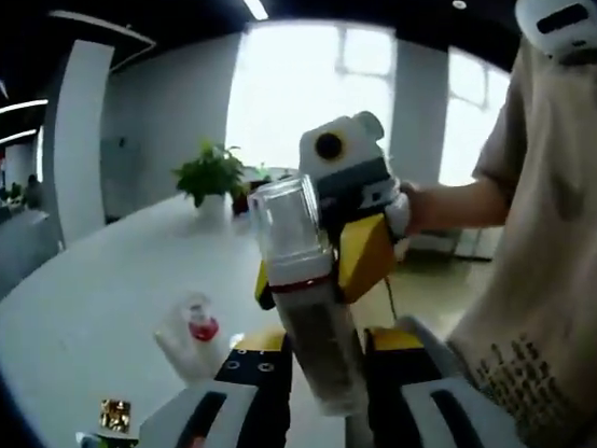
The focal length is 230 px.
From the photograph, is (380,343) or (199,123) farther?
(199,123)

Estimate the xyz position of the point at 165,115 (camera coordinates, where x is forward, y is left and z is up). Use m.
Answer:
(2.175, 1.619, 1.290)

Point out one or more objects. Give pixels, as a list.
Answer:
- white table [83, 311]

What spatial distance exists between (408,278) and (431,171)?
1.114 meters

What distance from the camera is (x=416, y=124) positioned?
1.903 meters

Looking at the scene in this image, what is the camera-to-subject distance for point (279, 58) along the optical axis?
1945 millimetres

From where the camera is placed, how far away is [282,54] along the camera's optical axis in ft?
6.312

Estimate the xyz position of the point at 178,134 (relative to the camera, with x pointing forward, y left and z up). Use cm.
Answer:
(224.8, 141.4, 104.1)

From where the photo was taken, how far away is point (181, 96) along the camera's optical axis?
210.8cm

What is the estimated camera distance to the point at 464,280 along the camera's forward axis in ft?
6.001

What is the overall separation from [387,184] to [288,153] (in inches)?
86.85

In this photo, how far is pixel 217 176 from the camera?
95.3cm

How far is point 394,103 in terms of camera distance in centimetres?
187.9

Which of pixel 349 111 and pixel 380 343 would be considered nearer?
pixel 380 343

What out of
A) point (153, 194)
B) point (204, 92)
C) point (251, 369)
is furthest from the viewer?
point (153, 194)

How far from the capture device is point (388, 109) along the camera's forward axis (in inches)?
77.07

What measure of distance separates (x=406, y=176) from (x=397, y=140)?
0.372 metres

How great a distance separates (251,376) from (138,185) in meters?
3.180
